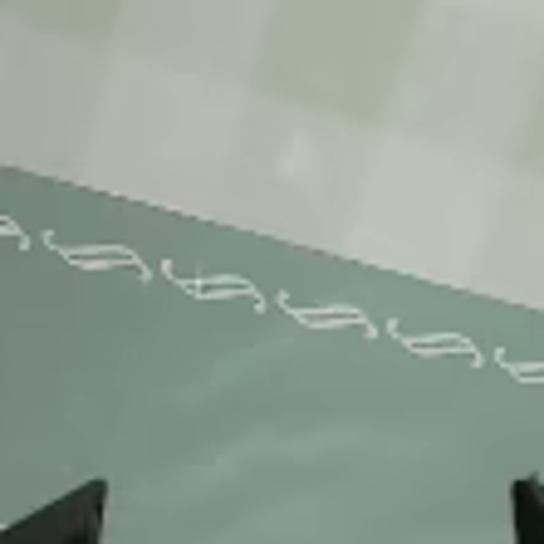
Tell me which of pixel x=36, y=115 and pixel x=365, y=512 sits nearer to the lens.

Pixel x=36, y=115.

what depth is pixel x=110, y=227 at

33.1 cm.

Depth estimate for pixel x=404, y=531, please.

37.4 cm.

